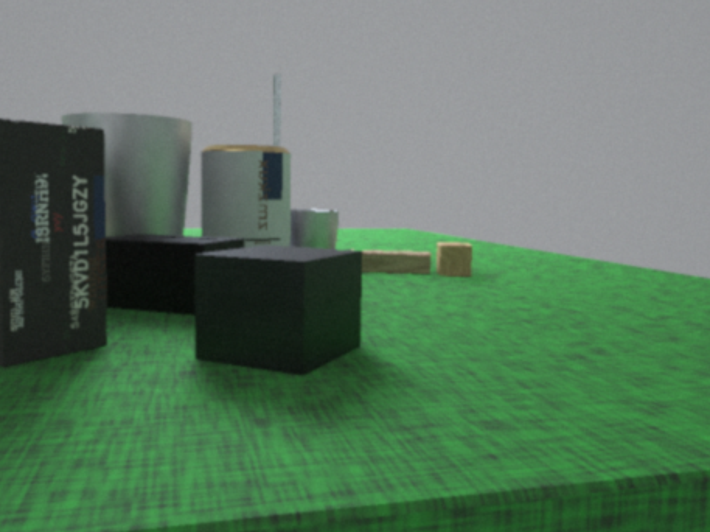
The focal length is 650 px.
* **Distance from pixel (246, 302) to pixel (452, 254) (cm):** 34.2 cm
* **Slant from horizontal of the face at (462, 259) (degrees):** 90 deg
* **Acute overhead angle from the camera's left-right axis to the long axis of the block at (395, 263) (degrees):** 6 deg
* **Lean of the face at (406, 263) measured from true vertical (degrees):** 1 deg
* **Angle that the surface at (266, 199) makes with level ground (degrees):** 90 deg
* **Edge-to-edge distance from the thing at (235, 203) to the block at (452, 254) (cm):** 13.5 cm
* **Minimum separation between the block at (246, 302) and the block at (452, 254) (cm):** 28.0 cm
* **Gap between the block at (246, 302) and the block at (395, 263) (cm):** 27.3 cm
